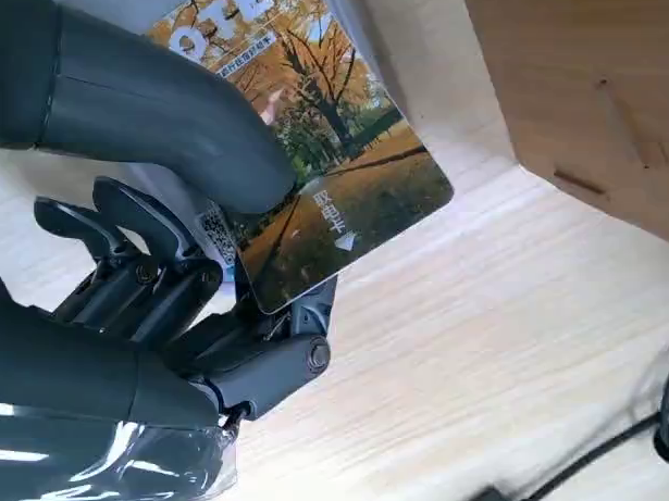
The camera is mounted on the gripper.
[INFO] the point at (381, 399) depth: 23 cm
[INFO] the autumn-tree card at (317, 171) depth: 12 cm
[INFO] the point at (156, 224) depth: 14 cm
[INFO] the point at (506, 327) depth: 23 cm
